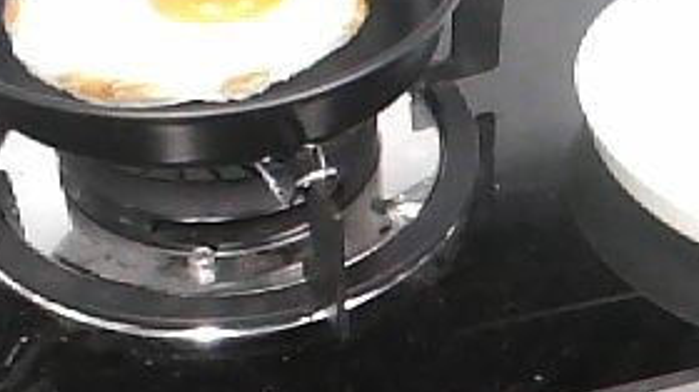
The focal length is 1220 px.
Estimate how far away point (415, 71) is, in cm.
34.3
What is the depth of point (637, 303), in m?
0.39
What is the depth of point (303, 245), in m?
0.39
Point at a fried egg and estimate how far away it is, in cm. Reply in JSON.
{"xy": [171, 16], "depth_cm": 36.7}
